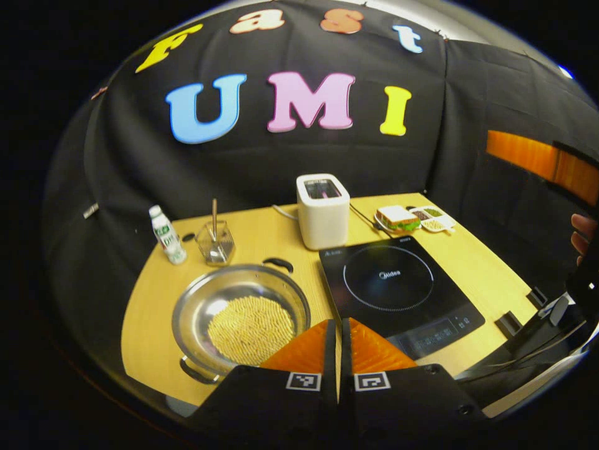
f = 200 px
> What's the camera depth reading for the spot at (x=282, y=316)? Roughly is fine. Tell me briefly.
Roughly 0.36 m.
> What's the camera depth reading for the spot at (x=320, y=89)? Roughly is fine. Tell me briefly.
Roughly 0.64 m.
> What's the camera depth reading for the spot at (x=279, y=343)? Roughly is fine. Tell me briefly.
Roughly 0.30 m.
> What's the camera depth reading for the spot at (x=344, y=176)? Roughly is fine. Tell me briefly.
Roughly 0.91 m.
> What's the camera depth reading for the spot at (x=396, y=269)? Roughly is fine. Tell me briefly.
Roughly 0.37 m.
